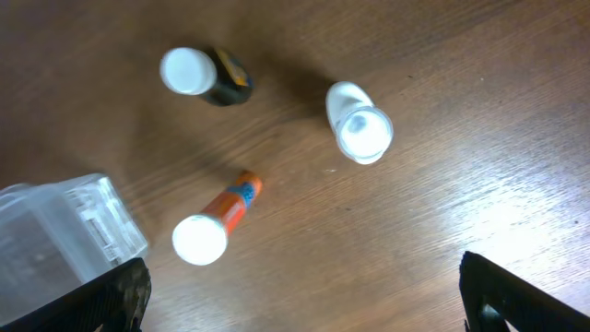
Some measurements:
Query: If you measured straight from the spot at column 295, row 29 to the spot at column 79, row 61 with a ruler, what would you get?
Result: Around 0.236 meters, point to point.
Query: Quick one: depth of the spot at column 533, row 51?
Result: 0.271 meters.
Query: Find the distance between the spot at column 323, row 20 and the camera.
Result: Depth: 0.285 meters.
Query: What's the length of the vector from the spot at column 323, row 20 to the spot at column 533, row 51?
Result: Somewhere around 0.195 meters.
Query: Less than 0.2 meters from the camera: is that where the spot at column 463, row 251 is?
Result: Nope.
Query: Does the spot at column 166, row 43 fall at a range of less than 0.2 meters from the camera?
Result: Nope.
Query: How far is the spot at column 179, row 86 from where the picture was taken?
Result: It's about 0.200 meters away.
